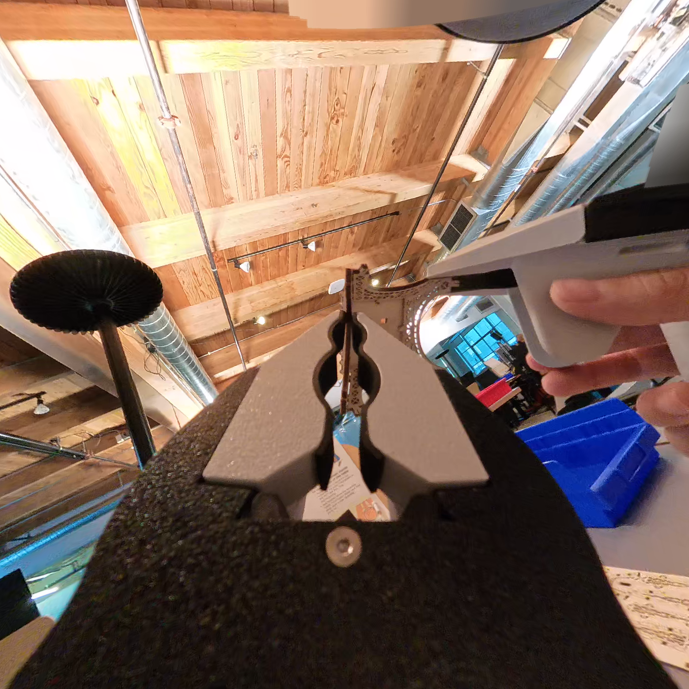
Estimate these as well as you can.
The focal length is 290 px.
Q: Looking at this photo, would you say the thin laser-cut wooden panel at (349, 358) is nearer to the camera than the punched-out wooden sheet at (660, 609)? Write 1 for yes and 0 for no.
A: 1
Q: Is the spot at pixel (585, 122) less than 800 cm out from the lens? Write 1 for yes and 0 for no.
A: 1
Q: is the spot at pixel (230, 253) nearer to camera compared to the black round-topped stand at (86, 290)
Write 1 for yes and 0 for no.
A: 0
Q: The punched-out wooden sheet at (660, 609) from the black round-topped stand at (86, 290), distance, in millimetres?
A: It's about 1398 mm.
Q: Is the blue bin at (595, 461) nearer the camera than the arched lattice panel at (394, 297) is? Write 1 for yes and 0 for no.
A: 0
